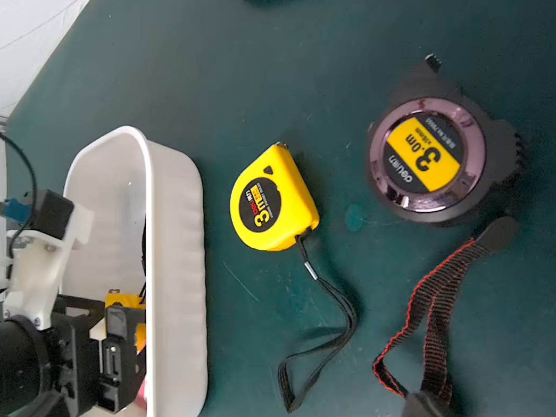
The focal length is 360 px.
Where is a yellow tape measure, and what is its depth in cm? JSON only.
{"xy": [274, 212], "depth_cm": 23.3}
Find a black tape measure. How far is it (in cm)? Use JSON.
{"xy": [445, 163], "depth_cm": 15.6}
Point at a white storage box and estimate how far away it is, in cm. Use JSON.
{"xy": [136, 181], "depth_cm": 40.1}
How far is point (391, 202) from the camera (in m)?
0.17
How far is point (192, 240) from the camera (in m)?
0.30
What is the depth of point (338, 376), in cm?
22.1
